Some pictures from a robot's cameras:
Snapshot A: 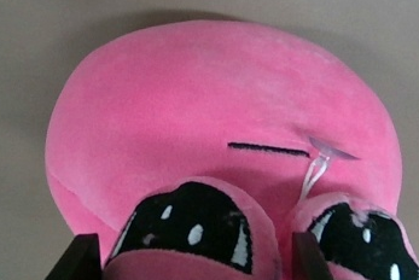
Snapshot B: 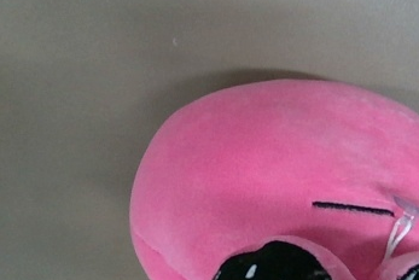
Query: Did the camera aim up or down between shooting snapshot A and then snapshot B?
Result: Up
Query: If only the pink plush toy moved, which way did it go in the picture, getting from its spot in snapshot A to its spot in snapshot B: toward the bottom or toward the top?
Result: Toward the bottom
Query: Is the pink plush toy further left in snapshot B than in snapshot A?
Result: No
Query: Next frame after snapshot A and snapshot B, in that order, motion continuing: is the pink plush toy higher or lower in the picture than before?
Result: Lower
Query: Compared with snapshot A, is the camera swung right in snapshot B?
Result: No
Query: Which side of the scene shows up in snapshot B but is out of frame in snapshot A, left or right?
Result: Left
